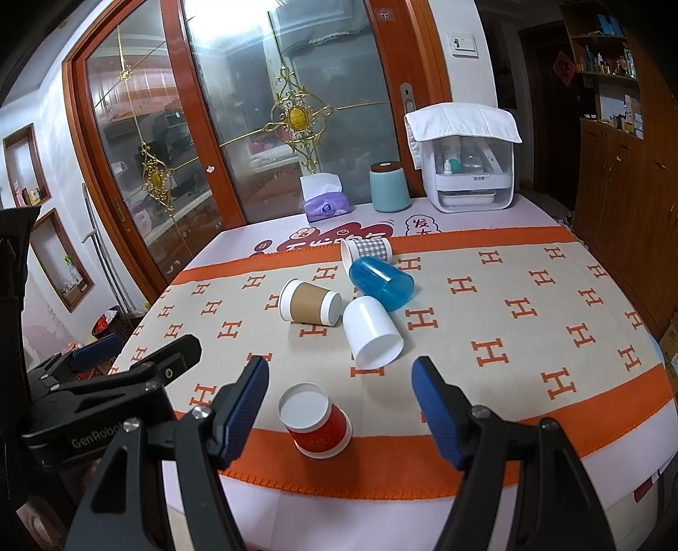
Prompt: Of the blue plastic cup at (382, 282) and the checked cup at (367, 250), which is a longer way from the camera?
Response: The checked cup.

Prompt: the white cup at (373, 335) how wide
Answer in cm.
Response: 6.4 cm.

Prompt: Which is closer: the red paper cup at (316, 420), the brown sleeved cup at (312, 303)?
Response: The red paper cup.

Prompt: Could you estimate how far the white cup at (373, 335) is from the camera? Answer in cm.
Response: 30.4 cm.

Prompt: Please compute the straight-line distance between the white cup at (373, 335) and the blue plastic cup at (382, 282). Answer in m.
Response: 0.106 m.

